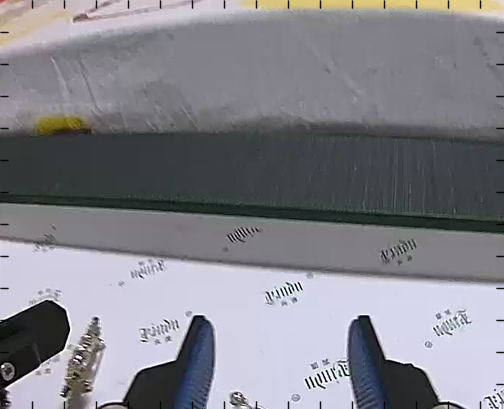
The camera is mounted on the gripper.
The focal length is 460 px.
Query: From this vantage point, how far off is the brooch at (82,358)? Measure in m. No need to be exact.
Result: ~0.19m
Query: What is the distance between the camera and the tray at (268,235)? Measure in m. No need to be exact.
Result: ~0.21m
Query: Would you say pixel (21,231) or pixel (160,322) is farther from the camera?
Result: pixel (21,231)
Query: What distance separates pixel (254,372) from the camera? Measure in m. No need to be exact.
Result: ~0.18m
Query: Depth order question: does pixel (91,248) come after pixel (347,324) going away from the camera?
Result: yes
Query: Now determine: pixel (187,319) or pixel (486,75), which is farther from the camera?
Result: pixel (486,75)
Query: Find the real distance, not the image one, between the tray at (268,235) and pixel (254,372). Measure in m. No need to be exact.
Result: ~0.07m
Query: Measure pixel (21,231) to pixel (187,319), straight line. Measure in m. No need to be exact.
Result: ~0.13m
